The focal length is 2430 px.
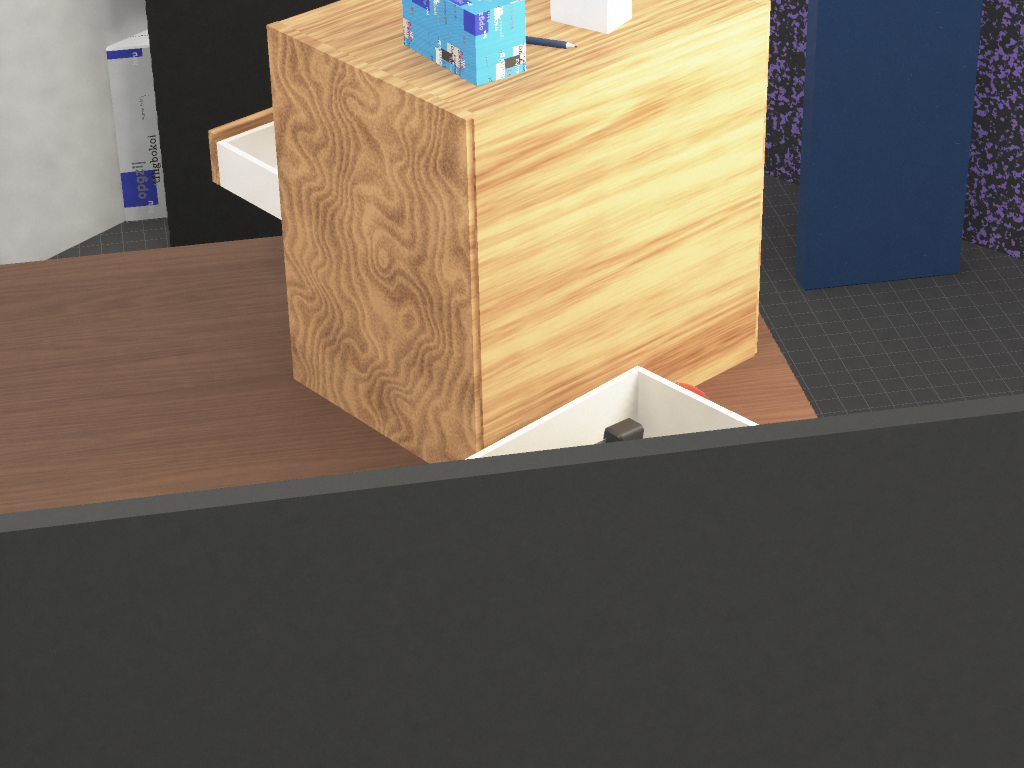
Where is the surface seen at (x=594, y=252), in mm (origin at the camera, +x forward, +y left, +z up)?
(2498, -85, 135)

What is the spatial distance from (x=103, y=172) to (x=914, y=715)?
3.58 metres

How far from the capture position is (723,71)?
8.285ft

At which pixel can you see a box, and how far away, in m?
(469, 36), 2.350 m

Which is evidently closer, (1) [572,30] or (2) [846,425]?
(2) [846,425]

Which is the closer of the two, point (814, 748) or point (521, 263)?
point (814, 748)

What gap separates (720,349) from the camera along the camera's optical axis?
270.7cm

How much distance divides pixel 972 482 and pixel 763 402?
1086 millimetres

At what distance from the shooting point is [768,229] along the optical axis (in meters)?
5.02

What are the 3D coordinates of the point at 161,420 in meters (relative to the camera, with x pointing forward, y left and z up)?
(2.661, 0.385, -0.040)

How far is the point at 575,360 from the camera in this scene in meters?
2.54

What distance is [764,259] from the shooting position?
4907 millimetres

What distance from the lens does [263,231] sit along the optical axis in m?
4.97

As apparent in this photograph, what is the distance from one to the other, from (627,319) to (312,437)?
365 millimetres

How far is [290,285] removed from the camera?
8.735 feet

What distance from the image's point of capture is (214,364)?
108.72 inches

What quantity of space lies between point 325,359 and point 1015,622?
1.16 metres

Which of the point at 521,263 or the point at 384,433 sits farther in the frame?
the point at 384,433
